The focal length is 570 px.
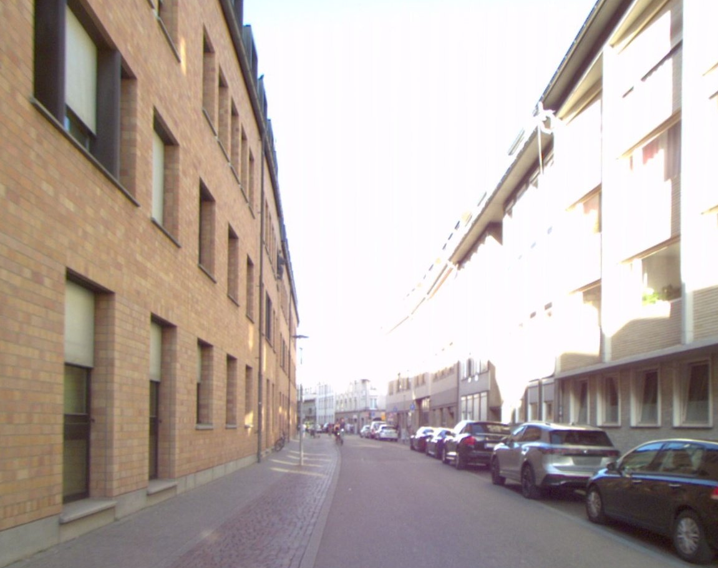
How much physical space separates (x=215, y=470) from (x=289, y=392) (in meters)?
29.6

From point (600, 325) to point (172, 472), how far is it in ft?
44.3

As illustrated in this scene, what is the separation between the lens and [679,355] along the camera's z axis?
443 inches

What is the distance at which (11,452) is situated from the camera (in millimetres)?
6080

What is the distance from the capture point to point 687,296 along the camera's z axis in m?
11.3

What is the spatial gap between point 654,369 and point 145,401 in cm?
1139

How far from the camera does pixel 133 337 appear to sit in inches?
380

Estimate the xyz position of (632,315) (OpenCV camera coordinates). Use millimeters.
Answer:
(7150, 853, 14782)

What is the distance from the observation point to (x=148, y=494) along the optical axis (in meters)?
9.87

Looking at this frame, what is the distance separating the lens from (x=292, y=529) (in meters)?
8.42

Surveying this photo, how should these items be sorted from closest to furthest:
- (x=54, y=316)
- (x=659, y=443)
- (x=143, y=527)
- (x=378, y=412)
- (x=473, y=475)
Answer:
(x=54, y=316)
(x=143, y=527)
(x=659, y=443)
(x=473, y=475)
(x=378, y=412)

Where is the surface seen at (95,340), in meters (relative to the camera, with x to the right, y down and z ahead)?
(-3.98, 0.91, 8.83)

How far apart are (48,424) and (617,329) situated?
511 inches

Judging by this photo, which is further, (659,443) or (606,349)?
(606,349)

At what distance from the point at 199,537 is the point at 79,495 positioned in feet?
6.33

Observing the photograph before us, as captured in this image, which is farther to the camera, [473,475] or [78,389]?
[473,475]

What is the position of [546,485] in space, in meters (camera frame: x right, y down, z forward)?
(3.68, 3.90, 10.39)

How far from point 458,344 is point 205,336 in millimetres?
24145

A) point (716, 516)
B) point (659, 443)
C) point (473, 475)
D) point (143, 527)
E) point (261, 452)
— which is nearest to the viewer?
point (716, 516)

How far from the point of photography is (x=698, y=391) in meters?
14.4

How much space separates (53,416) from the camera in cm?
700

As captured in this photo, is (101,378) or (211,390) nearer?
(101,378)

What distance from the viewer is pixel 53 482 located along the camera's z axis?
6728mm
